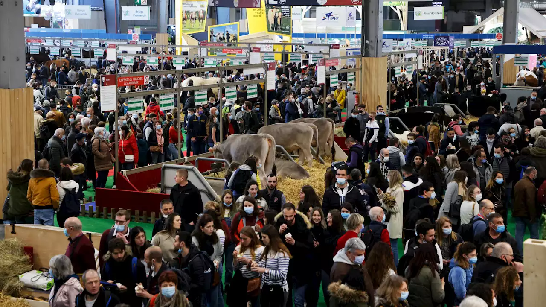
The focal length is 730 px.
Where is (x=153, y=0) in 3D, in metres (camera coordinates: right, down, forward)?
(-10.67, -13.71, 65.25)

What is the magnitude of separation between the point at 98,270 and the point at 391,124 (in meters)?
13.4

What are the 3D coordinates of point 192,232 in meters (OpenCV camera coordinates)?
(-0.87, 0.85, 7.82)

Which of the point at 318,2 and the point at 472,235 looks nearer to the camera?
the point at 472,235

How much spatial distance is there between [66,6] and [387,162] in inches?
1651

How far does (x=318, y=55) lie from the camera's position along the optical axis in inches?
1204

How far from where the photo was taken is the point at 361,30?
2181 cm

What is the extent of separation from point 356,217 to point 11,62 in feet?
21.5

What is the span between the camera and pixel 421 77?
29984 millimetres

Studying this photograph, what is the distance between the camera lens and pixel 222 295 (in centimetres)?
832

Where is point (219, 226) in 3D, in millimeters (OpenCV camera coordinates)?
(-588, 794, 7938)

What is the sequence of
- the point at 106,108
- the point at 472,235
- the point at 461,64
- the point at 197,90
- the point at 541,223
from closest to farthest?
the point at 472,235, the point at 541,223, the point at 106,108, the point at 197,90, the point at 461,64

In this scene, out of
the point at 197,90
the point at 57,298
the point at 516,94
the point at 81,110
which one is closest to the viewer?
the point at 57,298

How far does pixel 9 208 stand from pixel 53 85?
16168 millimetres

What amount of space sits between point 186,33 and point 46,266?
32064 millimetres

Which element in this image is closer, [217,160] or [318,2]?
[217,160]

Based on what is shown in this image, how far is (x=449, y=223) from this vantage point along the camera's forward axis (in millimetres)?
7855

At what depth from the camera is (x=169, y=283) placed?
616cm

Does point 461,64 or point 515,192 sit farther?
point 461,64

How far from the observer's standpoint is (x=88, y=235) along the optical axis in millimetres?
9102

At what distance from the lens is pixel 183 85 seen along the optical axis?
1084 inches

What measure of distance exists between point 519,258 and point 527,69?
82.0 ft

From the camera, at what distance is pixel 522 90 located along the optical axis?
26078mm
